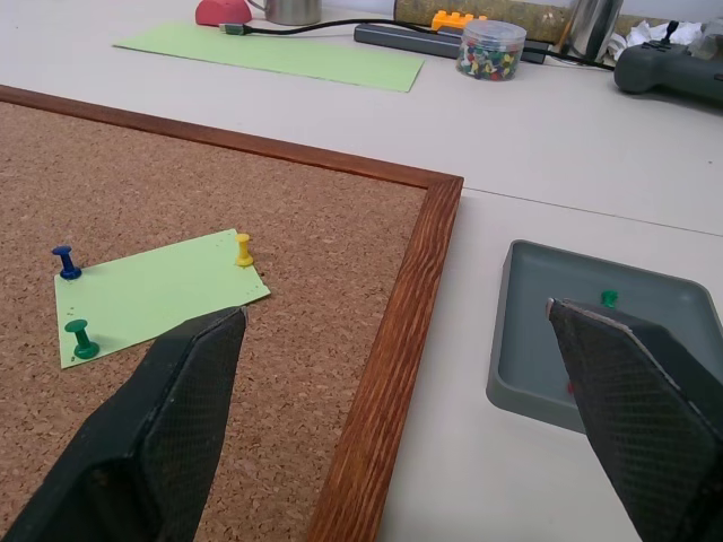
[INFO] camera range to the green note at (159, 296): 18 centimeters
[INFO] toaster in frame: no
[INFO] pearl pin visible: no
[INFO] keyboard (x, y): not in frame
[INFO] pixel of the grey tray: (542, 283)
[INFO] closest to lens, the green pin at (609, 298) or point (636, 244): the green pin at (609, 298)
